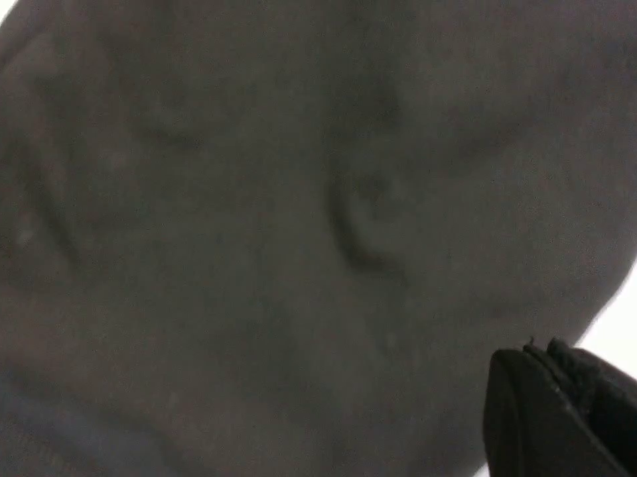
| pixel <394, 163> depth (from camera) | 21.9cm |
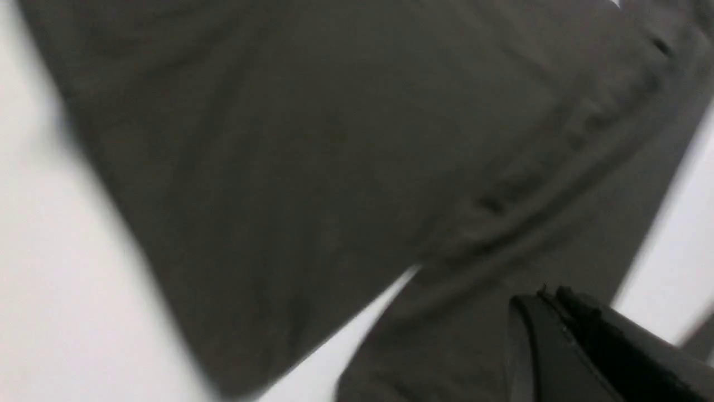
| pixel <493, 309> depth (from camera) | 32.5cm |
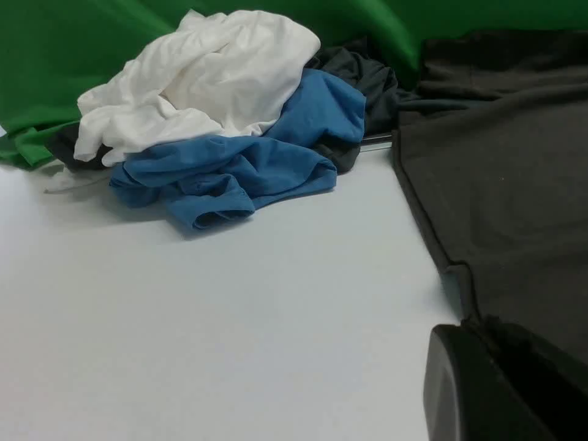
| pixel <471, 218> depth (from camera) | 42.3cm |
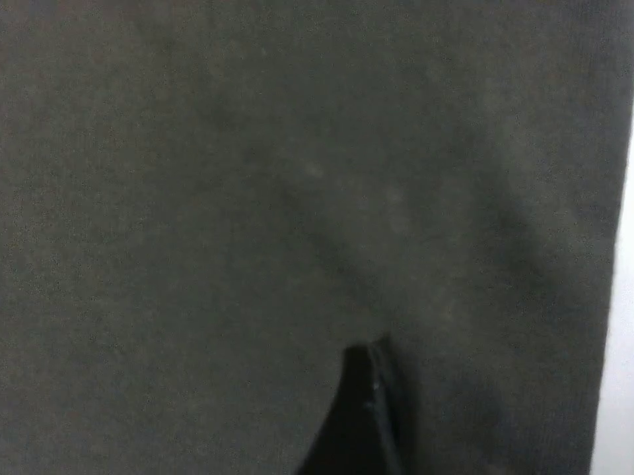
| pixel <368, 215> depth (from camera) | 12.3cm |
